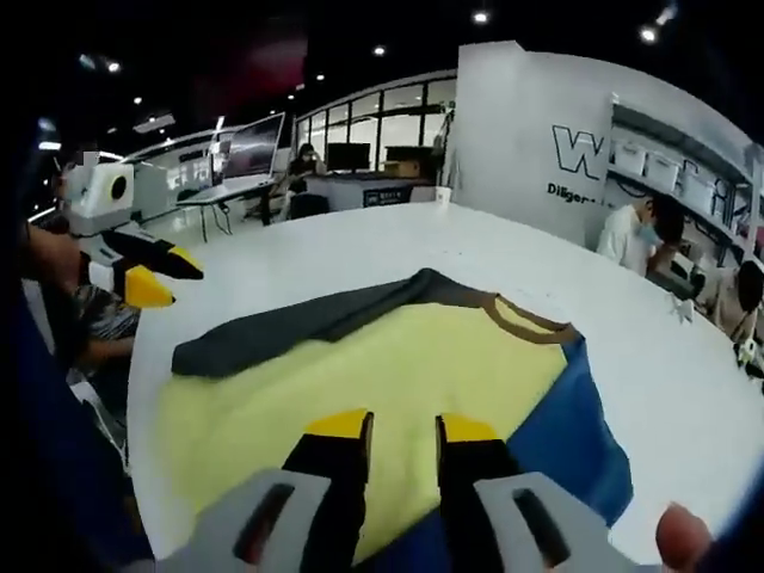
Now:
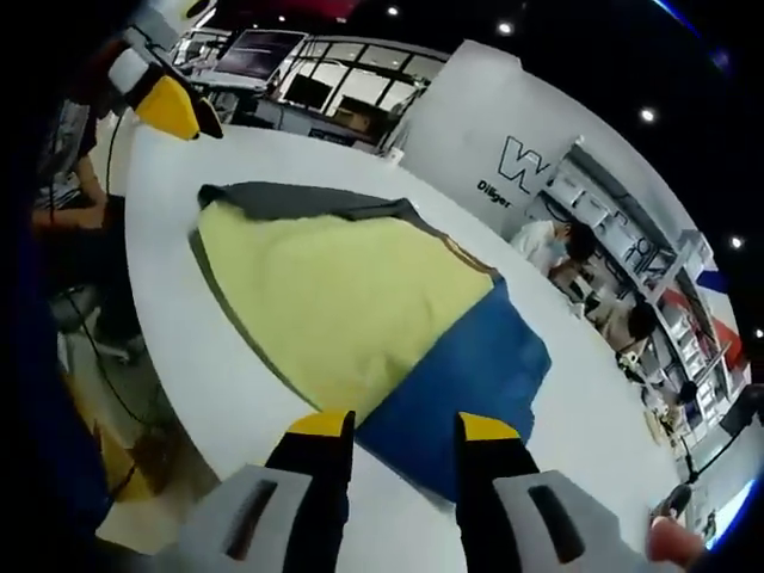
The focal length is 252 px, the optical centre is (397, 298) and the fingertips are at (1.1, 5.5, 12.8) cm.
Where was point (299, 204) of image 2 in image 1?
[272, 339]
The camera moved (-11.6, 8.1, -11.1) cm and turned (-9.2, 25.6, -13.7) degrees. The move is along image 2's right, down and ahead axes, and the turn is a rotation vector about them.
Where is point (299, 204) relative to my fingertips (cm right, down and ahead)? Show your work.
Match in image 1: (272, 339)
Lens distortion: small
Without the rotation = (272, 339) rotated by (9.2, -25.6, 13.7) degrees = (72, 245)
Parallax in x = 72 − 299 = -227 px
Pixels from centre = 72 − 397 = -325 px
Depth = (focal length × move right − pixels from centre × move ahead) / parallax = (252 × (-11.6) − (-325) × (-11.1)) / (-227) = (-2923.2 − 3607.5) / (-227) = -6530.7 / (-227) = 28.8 cm
Right of the camera ≈ -12.5 cm
Down from the camera ≈ -12.0 cm
From the fingertips = (right, down, depth) − fingertips = (-12.5, -12.0, 28.8) − (1.1, 5.5, 12.8) = (-13.6, -17.5, 16.0) cm
Is that point where the fingertips would close? no
